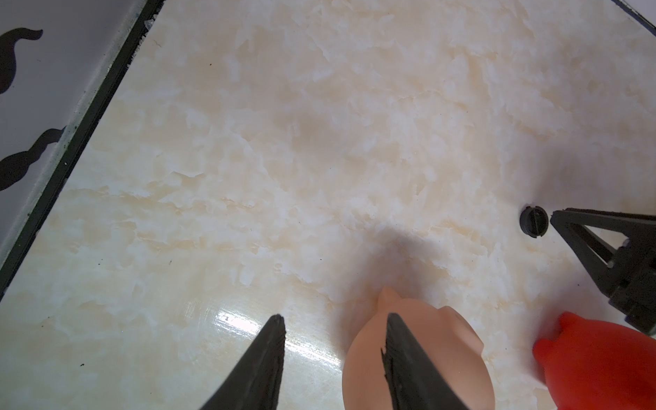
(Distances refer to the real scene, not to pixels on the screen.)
- I want to know how far the spot at pixel x=139, y=357 is from the spot at pixel x=127, y=289. No need to be exact. Use a full sentence.
- The Euclidean distance from the spot at pixel x=139, y=357 to the spot at pixel x=127, y=289 measures 58 mm.
- the depth at the peach-pink piggy bank at x=447, y=344? No need to be exact. Use a full sentence.
- The camera sees the peach-pink piggy bank at x=447, y=344 at a depth of 167 mm.
- does the spot at pixel x=323, y=335 sit further than 100 mm away from the lens
- yes
- Say the depth of the spot at pixel x=476, y=8. No need to be exact. Use a full sentence.
- Relative to the camera, the spot at pixel x=476, y=8 sits at a depth of 266 mm.
- Please give distance of the spot at pixel x=281, y=330 from the peach-pink piggy bank at x=447, y=344. No need to be exact. Use a full sentence.
- The vector from the spot at pixel x=281, y=330 to the peach-pink piggy bank at x=447, y=344 has a length of 133 mm.
- The spot at pixel x=285, y=362 and the spot at pixel x=281, y=330: which of them is farther from the lens? Use a full sentence.
- Comparing the spot at pixel x=281, y=330 and the spot at pixel x=285, y=362, the more distant object is the spot at pixel x=285, y=362.
- Is the spot at pixel x=139, y=357 in excess of 320 mm from the lens?
- no
- What's the straight distance from the spot at pixel x=323, y=335 over to the spot at pixel x=285, y=362? No need to be exact. Use a full sentence.
- Taking depth into account, the spot at pixel x=323, y=335 and the spot at pixel x=285, y=362 are 43 mm apart.
